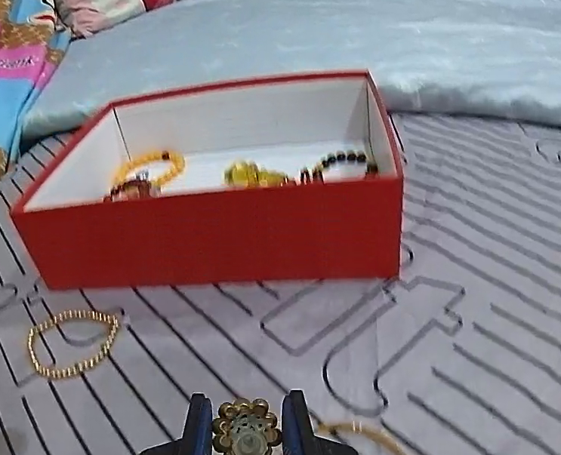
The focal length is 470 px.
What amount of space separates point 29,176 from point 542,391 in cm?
48.3

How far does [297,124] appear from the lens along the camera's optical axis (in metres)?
0.396

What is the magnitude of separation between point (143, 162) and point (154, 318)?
0.204 meters

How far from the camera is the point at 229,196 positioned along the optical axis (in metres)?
0.231

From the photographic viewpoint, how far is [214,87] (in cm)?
38.4

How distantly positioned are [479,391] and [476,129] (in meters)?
0.281

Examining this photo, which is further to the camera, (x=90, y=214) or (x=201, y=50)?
(x=201, y=50)

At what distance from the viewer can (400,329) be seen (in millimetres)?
229

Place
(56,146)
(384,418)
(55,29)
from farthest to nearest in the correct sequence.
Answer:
1. (55,29)
2. (56,146)
3. (384,418)

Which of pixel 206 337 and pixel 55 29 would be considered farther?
pixel 55 29

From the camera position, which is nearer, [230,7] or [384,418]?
[384,418]

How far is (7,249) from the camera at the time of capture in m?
0.335

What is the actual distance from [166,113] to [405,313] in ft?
0.893

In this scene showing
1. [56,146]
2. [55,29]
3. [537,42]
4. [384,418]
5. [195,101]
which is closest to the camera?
[384,418]

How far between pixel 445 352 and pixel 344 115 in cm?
23.5

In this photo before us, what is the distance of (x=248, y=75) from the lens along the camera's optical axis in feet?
1.582

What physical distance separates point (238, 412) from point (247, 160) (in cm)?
30.1

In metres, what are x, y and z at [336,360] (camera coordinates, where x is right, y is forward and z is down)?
(0.027, 0.218, 0.063)

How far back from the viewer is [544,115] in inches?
15.71

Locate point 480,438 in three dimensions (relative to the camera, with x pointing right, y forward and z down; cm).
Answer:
(8.8, 17.4, 8.7)

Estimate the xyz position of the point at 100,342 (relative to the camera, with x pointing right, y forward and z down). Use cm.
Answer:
(-10.1, 24.4, 6.3)

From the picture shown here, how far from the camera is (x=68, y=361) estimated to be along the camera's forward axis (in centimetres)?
23.4

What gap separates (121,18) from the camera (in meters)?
0.930
